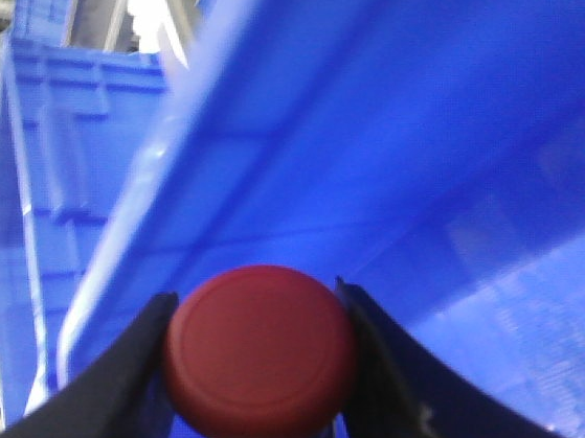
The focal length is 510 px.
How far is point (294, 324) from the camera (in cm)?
10.2
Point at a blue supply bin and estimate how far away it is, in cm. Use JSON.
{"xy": [372, 125], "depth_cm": 16.9}
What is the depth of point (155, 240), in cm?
18.8
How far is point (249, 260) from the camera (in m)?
0.237
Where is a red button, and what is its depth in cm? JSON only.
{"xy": [261, 350], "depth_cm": 9.8}
